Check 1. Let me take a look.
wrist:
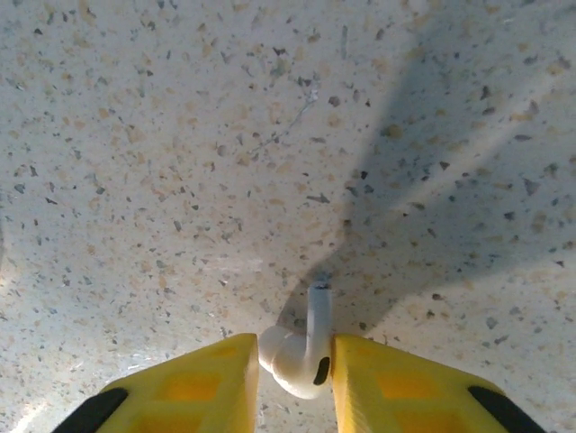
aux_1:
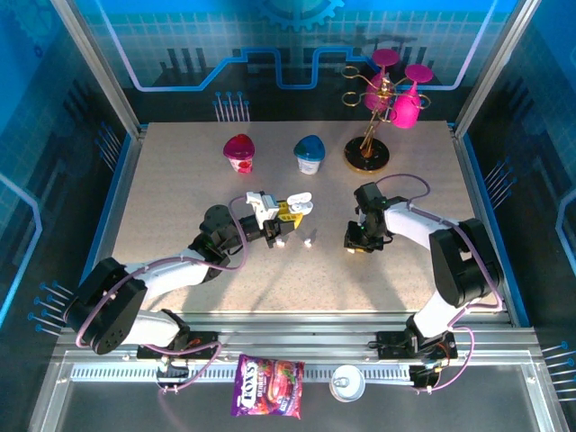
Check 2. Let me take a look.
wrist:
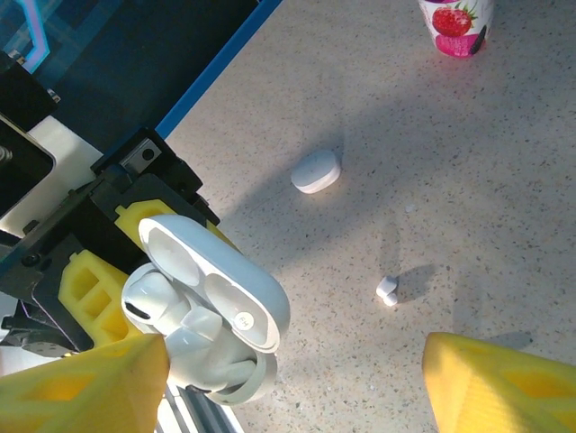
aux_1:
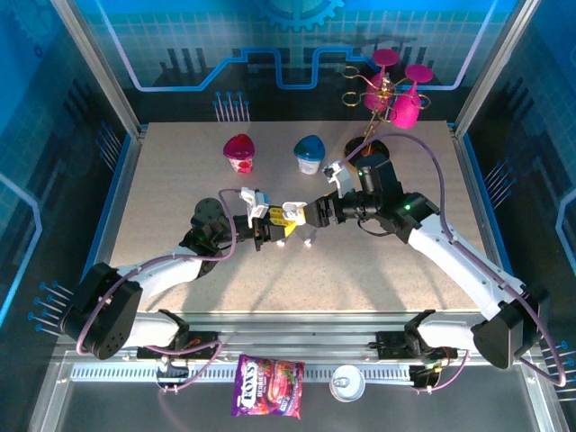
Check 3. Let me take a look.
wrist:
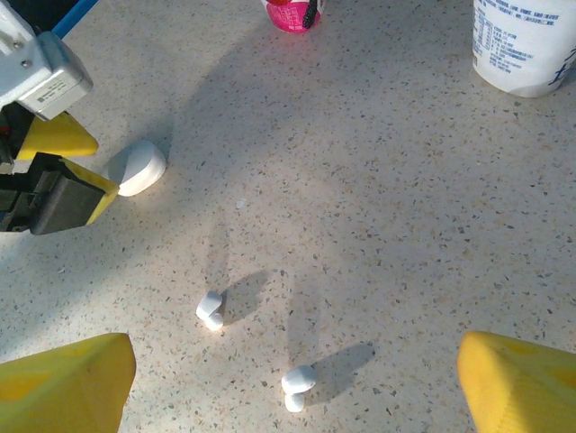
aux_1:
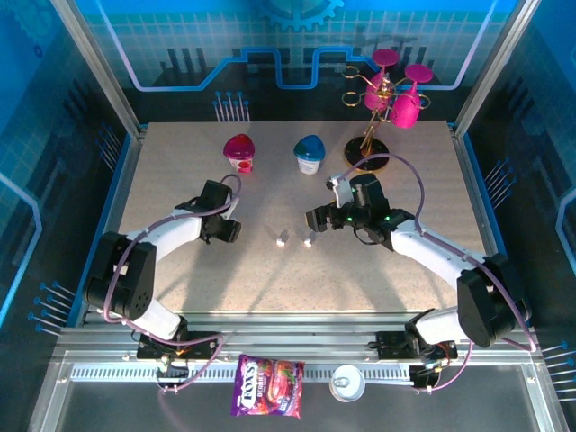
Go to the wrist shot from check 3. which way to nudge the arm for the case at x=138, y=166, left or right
My answer: left.

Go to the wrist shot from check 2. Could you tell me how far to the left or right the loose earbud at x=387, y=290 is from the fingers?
Roughly 8.9 cm right.

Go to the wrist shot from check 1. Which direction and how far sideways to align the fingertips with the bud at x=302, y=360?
Should be 0.2 cm right.

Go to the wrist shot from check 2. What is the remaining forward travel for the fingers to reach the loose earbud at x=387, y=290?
About 19.6 cm along the axis.

